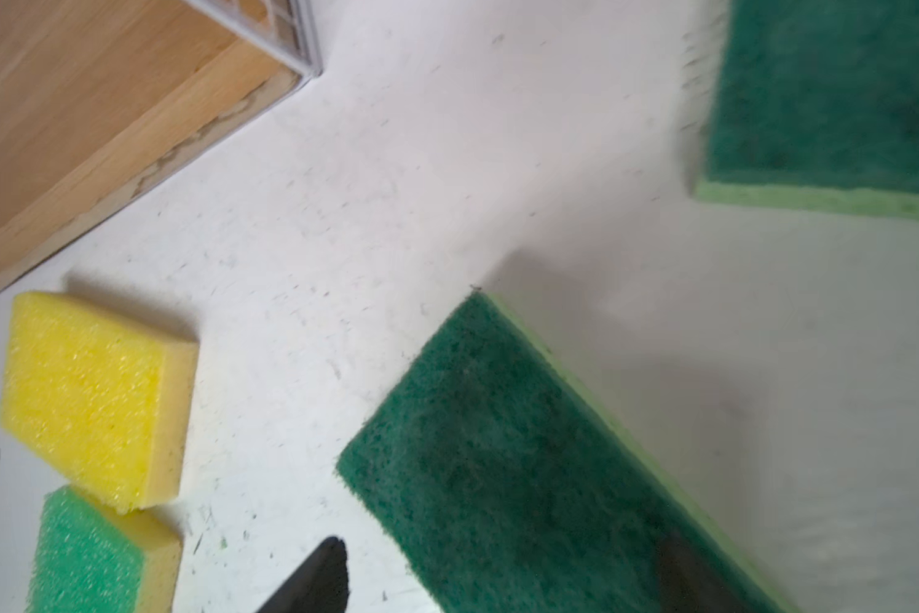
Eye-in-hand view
**Question:** If this photo were turned upside down, would the green sponge @ (x=521, y=500) show up to the right or left of the yellow sponge @ (x=99, y=377)?
**Answer:** Left

**Question:** Seen from behind a backlit sign showing this photo, does the yellow sponge @ (x=99, y=377) appear to the left or right of the green sponge @ (x=521, y=500)?
**Answer:** Right

**Question:** Would a depth camera at this viewpoint give the green sponge @ (x=521, y=500) a lesser depth reading than the yellow sponge @ (x=99, y=377)?
**Answer:** Yes

**Question:** Scanning the photo from top to bottom, do you reach the green sponge @ (x=521, y=500) after the yellow sponge @ (x=99, y=377)?
**Answer:** Yes

**Question:** A rope from the camera is just long enough to reach the yellow sponge @ (x=99, y=377). Would it reach the green sponge @ (x=521, y=500) too?
**Answer:** Yes

